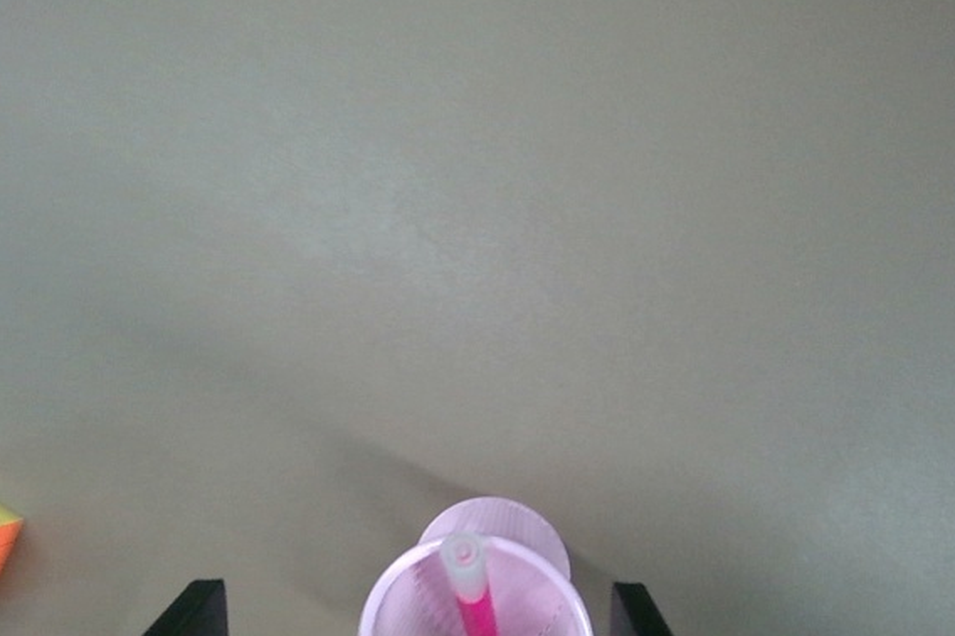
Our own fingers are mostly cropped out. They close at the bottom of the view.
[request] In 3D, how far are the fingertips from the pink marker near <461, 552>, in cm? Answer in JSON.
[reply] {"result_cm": 7.3}
